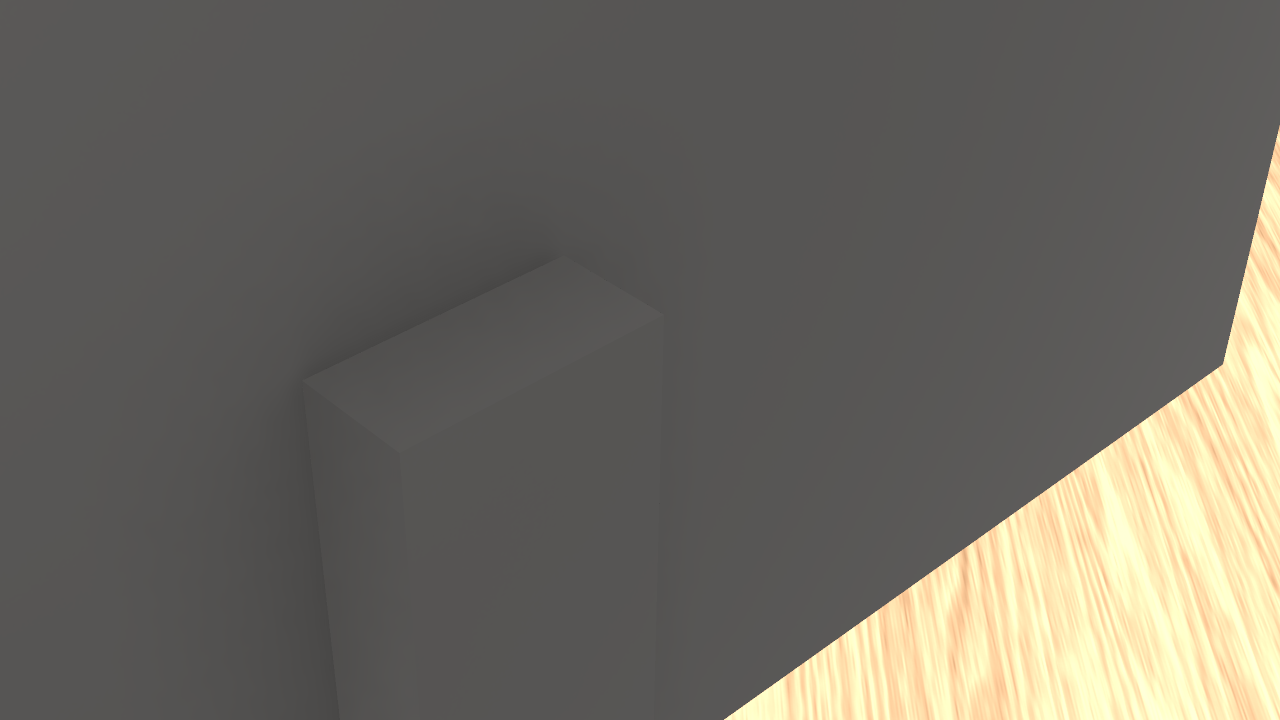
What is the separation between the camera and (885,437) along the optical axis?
437 mm

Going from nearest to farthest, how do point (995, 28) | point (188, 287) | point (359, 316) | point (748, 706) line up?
point (188, 287), point (359, 316), point (995, 28), point (748, 706)

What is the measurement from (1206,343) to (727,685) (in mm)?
200

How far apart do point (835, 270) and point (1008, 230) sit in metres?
0.06

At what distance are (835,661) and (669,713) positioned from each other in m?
0.23

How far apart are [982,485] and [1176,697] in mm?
190

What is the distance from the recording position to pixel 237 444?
293 mm

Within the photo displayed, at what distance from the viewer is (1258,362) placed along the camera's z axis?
2.594 ft

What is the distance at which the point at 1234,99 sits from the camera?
48.9cm

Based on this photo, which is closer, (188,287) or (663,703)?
(188,287)

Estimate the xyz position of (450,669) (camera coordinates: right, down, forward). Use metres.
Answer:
(-0.032, 0.052, 0.312)

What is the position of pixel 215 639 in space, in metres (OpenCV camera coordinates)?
(-0.070, 0.046, 0.308)

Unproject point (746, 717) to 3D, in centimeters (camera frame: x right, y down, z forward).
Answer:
(3.5, 11.8, 62.0)

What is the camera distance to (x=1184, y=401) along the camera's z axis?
767 mm

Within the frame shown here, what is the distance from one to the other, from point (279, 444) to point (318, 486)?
11 mm

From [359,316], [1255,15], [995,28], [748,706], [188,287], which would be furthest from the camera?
[748,706]

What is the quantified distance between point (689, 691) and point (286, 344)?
0.17 meters

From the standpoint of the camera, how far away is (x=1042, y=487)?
0.51 metres

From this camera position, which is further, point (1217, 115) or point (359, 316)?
point (1217, 115)

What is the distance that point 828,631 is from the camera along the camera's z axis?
0.46 meters

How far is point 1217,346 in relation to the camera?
1.819 ft

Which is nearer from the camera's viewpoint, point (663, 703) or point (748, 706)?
point (663, 703)

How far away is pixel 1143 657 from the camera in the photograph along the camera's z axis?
645mm
